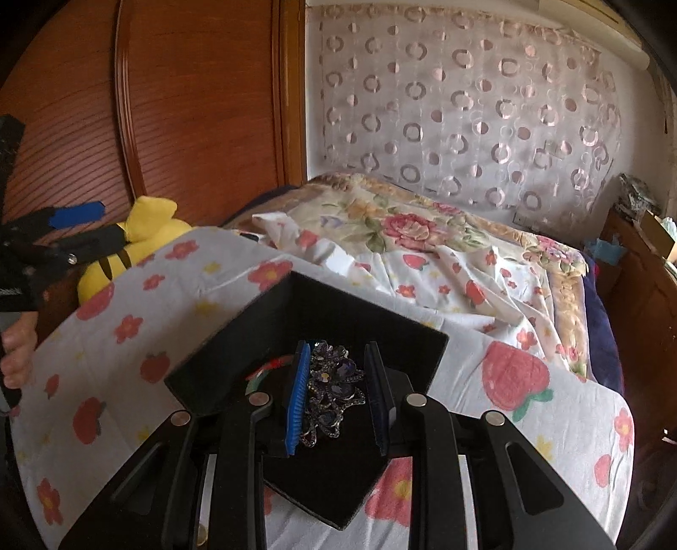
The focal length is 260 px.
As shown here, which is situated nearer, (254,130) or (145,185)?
(145,185)

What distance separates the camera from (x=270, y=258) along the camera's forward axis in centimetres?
31.3

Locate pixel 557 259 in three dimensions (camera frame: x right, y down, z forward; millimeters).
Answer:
(885, -105, 769)

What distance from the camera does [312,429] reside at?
0.109 metres

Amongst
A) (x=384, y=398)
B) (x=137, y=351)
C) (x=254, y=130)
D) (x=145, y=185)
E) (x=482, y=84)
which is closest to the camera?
(x=384, y=398)

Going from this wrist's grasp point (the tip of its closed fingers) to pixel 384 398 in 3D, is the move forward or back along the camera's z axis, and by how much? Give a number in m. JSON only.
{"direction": "back", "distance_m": 0.049}

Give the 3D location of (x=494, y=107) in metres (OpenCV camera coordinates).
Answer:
(1.015, -1.154, 1.156)

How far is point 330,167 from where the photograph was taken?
2.057 m

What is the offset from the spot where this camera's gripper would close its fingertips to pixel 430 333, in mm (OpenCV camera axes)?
(56, -7, 23)

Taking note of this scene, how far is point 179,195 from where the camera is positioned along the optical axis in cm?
75.0

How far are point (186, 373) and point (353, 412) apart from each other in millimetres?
111

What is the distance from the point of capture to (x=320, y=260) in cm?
61.9

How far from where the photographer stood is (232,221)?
87.6 centimetres

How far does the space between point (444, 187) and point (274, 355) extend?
1875 mm

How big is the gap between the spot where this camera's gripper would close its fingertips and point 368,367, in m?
0.027

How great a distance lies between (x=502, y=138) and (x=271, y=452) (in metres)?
1.924

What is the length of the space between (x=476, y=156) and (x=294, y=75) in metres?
1.500

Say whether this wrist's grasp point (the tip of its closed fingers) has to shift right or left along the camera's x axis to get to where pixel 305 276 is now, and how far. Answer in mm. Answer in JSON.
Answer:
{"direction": "left", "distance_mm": 26}

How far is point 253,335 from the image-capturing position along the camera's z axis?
0.600 feet

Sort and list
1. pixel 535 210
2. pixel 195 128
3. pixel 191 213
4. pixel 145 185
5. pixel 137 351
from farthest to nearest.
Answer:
pixel 535 210 > pixel 191 213 > pixel 195 128 > pixel 145 185 > pixel 137 351

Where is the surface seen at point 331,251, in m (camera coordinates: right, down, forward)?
(-0.016, -0.082, 0.632)

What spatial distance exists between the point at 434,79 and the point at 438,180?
76.1cm

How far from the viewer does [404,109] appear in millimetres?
1487

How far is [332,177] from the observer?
3.947ft

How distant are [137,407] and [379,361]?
0.682ft

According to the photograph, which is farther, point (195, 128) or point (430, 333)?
point (195, 128)

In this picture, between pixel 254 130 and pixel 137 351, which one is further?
pixel 254 130
